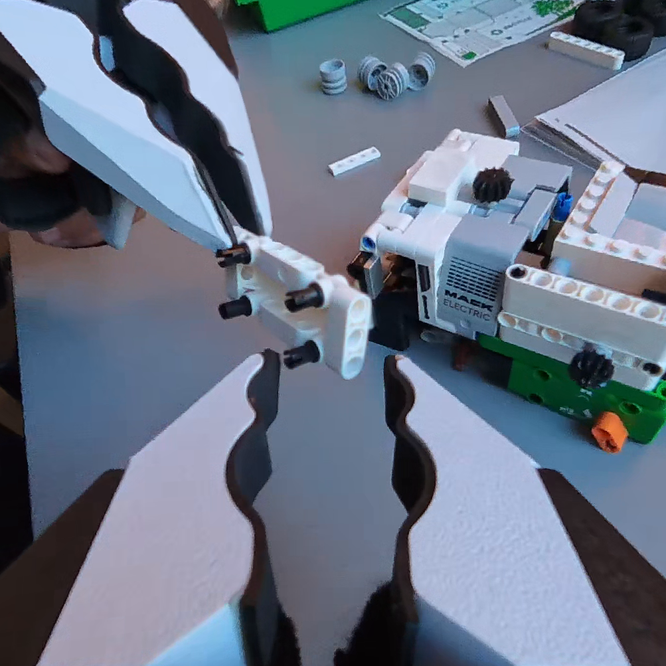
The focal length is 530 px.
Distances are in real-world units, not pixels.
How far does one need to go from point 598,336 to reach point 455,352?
75 millimetres

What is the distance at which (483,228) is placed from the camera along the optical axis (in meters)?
0.20

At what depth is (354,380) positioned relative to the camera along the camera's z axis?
24.0cm

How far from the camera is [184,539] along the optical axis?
7.6 centimetres

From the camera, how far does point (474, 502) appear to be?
0.08 m

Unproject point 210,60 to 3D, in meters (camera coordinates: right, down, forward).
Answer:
(-0.040, -0.086, 0.193)

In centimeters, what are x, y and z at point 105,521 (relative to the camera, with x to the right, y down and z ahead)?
(-3.5, 3.0, 8.0)

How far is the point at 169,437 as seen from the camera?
100 millimetres

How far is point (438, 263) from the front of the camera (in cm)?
19.8

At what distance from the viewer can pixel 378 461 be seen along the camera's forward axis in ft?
0.69

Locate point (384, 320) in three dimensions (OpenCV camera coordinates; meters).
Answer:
(0.023, -0.003, 0.238)

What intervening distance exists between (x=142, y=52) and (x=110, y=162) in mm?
53

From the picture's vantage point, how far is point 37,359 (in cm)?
28.1

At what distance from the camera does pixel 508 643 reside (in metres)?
0.06
